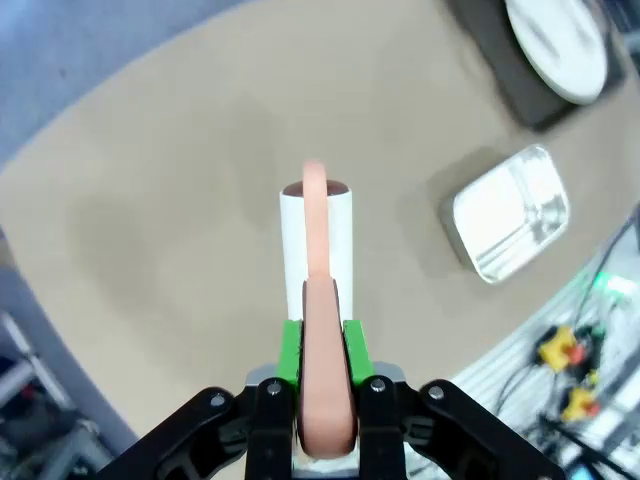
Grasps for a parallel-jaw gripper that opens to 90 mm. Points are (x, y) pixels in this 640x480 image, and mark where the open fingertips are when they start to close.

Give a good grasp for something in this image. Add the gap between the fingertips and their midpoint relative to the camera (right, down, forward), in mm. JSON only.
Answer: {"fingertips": [[449, 263], [474, 251]], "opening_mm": 40, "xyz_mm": [184, 16, 444]}

